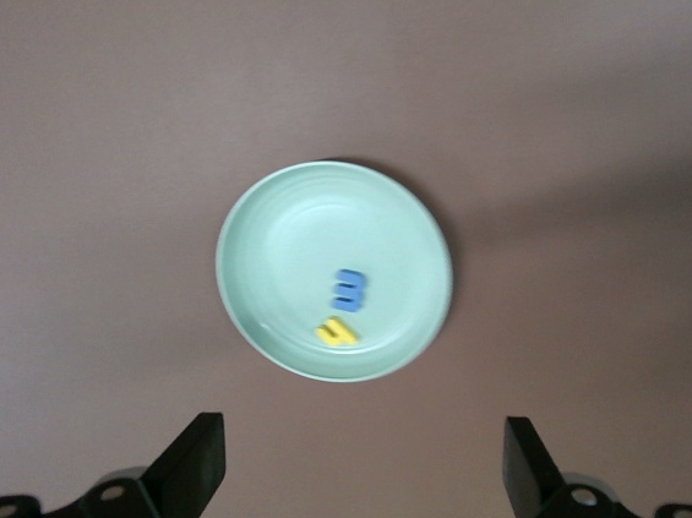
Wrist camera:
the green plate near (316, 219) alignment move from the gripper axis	58 millimeters left, then 76 millimeters up
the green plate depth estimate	406 millimeters
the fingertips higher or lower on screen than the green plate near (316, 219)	lower
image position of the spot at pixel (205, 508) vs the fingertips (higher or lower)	lower
